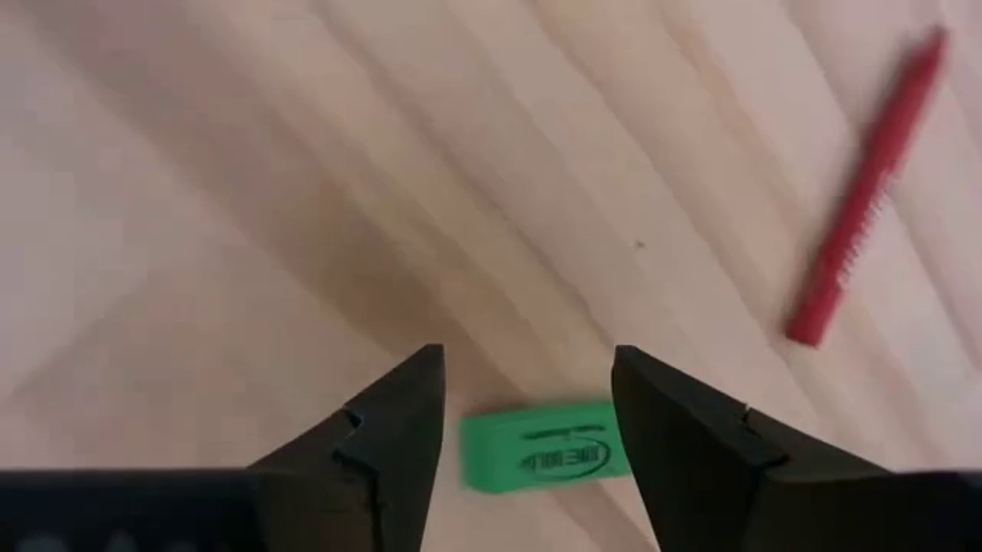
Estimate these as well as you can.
Measure the sideways offset of the green eraser from the jaws. (Unit: cm) Tell me briefly.

That's 0.3 cm to the right.

Determine the lateral and vertical displacement of the end effector required to align it with the red crayon in the tool frame. (Unit: cm) Tell me briefly.

Jog 9.1 cm to the right and 3.0 cm up.

Relative to the claw's center line in the wrist camera, how far up or down is the green eraser in cm? Tell me briefly.

Looks like 3.1 cm down.

From the camera, how far is the red crayon in cm? Tell me briefly.

Around 13.2 cm.

So how far away from us is the green eraser in this picture in cm? Tell me briefly.

Roughly 12.8 cm.

